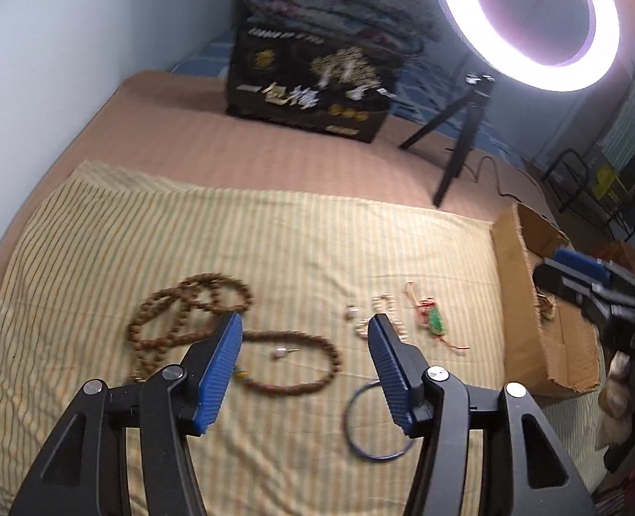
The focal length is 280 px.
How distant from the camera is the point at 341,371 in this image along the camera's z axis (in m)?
0.21

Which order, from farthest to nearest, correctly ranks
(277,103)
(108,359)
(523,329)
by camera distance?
(277,103), (523,329), (108,359)

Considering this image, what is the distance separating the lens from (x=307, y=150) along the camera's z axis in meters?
0.36

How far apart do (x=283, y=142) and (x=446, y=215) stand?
24.3cm

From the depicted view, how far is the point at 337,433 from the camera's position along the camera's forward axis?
18.6 centimetres

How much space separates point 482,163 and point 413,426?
1.991 ft

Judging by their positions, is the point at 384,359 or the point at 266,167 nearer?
the point at 384,359

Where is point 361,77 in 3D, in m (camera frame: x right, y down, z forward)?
(0.064, -0.248, 0.329)

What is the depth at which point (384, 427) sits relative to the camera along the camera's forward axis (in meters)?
0.20

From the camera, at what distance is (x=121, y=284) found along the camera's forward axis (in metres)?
0.20

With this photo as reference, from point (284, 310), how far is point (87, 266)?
0.605ft

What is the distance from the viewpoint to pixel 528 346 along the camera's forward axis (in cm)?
22.1

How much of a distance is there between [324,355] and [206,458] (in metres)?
0.12

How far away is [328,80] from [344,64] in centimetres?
3.2

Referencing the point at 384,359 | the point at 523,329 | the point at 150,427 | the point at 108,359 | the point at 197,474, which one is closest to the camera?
the point at 150,427

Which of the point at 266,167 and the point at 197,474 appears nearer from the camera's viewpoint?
the point at 197,474

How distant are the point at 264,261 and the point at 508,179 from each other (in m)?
0.58

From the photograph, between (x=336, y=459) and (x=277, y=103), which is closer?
(x=336, y=459)

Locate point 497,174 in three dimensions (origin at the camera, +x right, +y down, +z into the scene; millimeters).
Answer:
(398, -177, 509)

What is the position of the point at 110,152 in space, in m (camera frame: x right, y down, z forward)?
(-0.261, -0.132, 0.268)

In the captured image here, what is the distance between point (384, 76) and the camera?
0.33 meters

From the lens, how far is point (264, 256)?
25.2 cm

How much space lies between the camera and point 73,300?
0.17 metres
